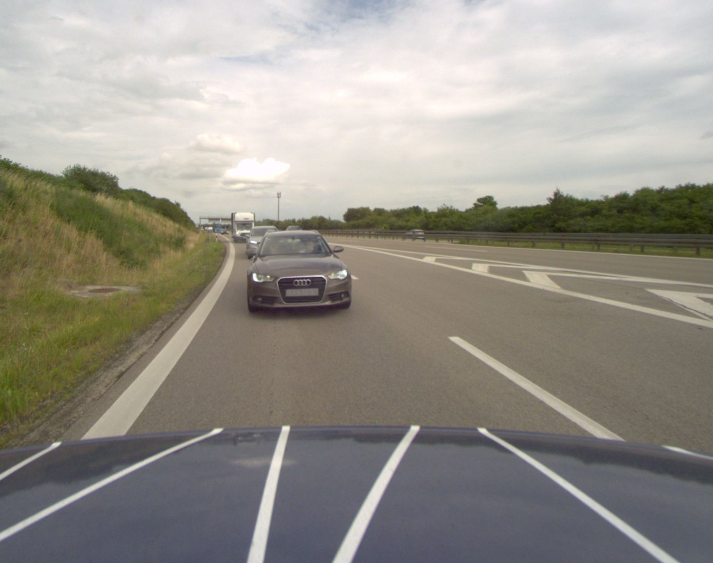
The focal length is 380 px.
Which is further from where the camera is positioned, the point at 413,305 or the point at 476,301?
the point at 476,301

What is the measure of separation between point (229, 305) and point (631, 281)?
10273mm

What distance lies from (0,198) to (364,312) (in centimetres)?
1319

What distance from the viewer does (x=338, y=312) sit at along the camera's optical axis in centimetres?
702

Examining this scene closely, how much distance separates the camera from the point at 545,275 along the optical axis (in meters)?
12.5

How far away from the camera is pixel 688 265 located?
1567cm

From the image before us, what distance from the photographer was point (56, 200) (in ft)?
54.4

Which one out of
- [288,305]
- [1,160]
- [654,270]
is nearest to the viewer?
[288,305]

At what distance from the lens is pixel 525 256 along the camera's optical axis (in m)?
19.1

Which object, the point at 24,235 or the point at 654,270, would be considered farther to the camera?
the point at 654,270

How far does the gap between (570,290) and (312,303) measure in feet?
21.6

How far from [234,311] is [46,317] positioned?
3.85 meters

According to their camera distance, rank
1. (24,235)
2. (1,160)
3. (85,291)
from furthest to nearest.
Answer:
(1,160) → (24,235) → (85,291)

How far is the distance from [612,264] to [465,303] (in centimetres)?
1001

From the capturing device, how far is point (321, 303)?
20.9 feet

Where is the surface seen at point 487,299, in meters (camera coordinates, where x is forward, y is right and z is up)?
(9.04, 2.67, -0.32)

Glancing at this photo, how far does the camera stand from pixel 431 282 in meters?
11.4

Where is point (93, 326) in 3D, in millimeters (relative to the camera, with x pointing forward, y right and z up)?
(5978, -4545, -806)

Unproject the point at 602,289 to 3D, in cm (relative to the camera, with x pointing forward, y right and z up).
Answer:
(1026, 554, -9)

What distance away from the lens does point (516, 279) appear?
11813 mm

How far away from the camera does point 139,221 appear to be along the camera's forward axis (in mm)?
24698

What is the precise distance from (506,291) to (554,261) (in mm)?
7972

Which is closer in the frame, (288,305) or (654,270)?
(288,305)
